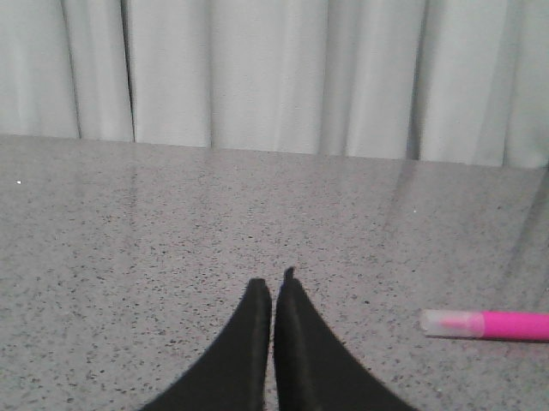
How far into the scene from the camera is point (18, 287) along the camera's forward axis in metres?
0.274

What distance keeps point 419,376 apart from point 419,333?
3.6cm

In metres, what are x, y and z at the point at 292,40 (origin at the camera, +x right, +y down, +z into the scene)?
(0.024, -0.195, 0.560)

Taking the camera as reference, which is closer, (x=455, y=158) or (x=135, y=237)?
(x=135, y=237)

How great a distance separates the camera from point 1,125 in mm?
595

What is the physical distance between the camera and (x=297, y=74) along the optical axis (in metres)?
0.577

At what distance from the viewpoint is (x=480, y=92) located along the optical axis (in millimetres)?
605

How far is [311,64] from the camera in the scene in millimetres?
576

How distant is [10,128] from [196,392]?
2.133 feet

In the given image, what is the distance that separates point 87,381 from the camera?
0.208 m

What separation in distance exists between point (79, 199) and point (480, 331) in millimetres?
354

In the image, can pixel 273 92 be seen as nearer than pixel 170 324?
No

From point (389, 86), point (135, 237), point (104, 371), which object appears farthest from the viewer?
point (389, 86)

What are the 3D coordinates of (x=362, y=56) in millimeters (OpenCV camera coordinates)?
(120, -182, 583)

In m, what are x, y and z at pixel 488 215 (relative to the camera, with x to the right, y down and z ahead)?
(0.227, 0.028, 0.453)

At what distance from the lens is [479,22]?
0.572 m

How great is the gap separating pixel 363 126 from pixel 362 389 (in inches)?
22.68

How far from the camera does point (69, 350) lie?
22.6 cm

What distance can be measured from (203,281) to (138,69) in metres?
0.377

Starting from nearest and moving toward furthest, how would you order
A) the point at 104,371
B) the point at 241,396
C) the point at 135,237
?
1. the point at 241,396
2. the point at 104,371
3. the point at 135,237

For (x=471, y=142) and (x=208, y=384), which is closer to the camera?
(x=208, y=384)

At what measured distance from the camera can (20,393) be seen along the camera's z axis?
0.198 meters

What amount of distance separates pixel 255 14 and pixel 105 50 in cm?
20.2
